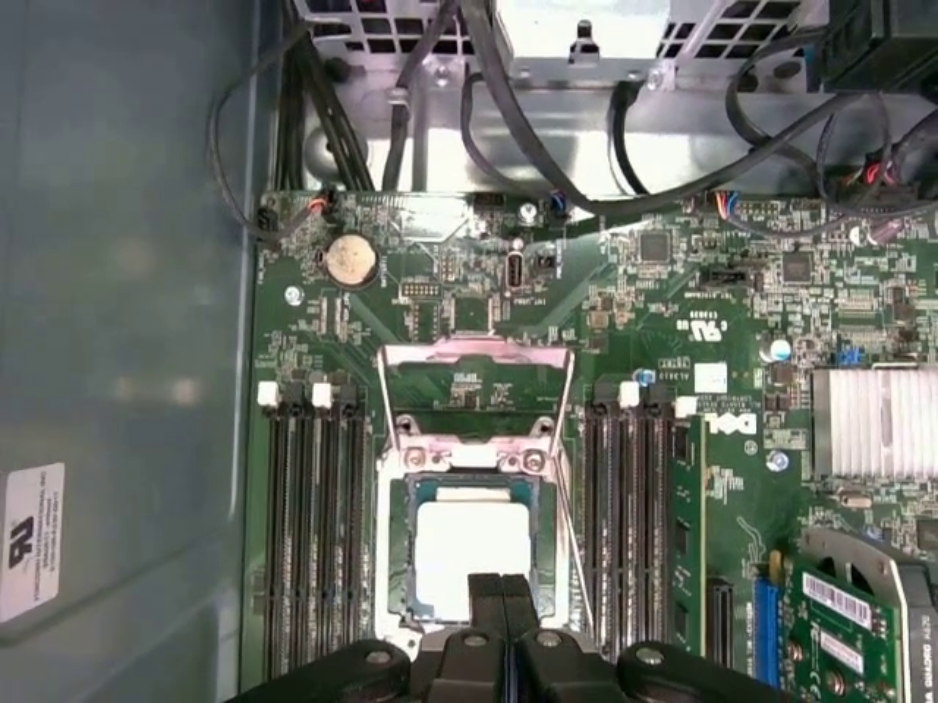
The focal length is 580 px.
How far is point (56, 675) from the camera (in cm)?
13.0
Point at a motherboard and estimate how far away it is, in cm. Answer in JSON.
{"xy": [620, 413], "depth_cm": 22.4}
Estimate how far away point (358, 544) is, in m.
0.226
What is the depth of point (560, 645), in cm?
10.6
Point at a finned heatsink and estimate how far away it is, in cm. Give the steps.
Pixel: (874, 413)
Edges: (874, 369), (874, 478)
Size in pixels = 478 − 369 = 109 px
True size ≈ 4.2 cm
Distance = focal length × true size / size in pixels = 580 × 4.2 / 109 = 22.3 cm
